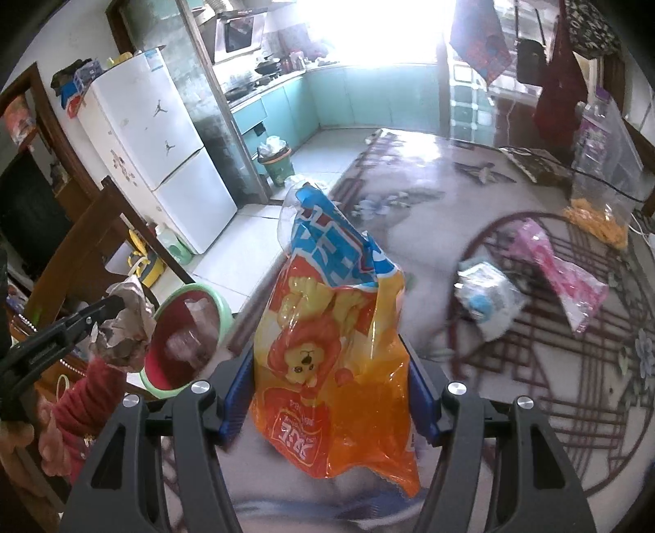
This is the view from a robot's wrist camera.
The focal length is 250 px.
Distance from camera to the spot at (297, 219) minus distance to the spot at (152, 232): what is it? -137 cm
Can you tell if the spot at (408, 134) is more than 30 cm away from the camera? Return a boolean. true
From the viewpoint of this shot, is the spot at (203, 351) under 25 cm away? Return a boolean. false
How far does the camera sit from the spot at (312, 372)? 10 cm
